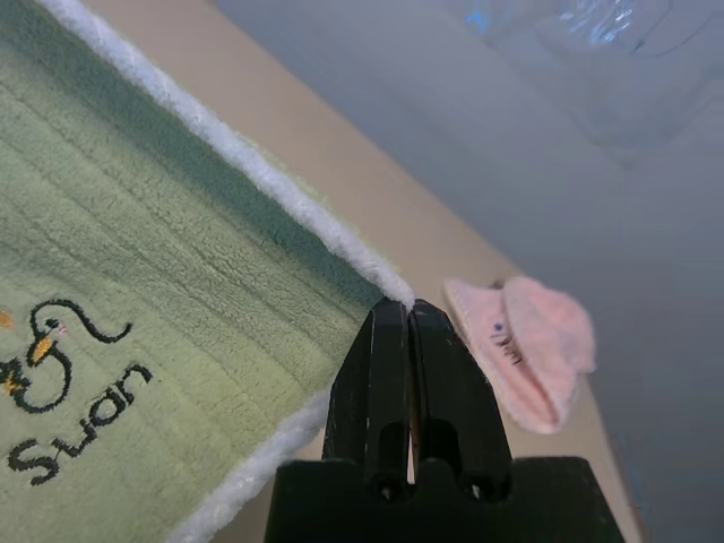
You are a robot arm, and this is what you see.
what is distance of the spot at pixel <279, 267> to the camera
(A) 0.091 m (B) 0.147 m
B

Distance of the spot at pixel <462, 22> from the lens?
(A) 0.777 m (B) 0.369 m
A

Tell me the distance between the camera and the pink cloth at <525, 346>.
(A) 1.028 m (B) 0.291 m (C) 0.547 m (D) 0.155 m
C

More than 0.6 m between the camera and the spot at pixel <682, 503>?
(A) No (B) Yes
B

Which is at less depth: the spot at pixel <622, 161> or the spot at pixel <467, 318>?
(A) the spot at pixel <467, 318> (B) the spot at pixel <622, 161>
A

